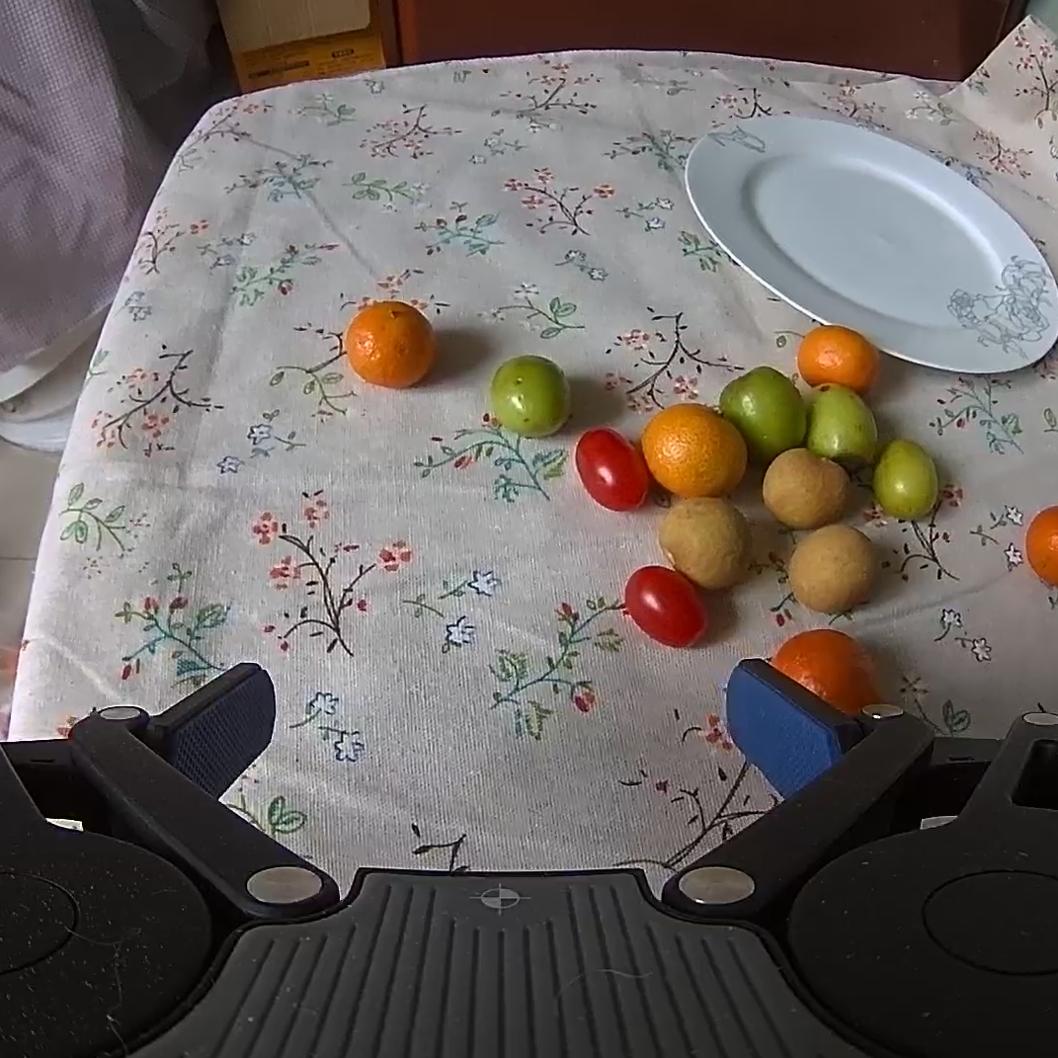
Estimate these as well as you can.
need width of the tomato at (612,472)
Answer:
The tomato at (612,472): about 2.1 centimeters.
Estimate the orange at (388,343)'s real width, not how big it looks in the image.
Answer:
Probably around 3.4 centimeters.
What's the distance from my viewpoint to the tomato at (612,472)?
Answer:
Around 23.4 centimeters.
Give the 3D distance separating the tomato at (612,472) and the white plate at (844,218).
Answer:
That's roughly 21.2 centimeters.
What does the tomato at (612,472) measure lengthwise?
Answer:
I make the tomato at (612,472) about 3.0 centimeters.
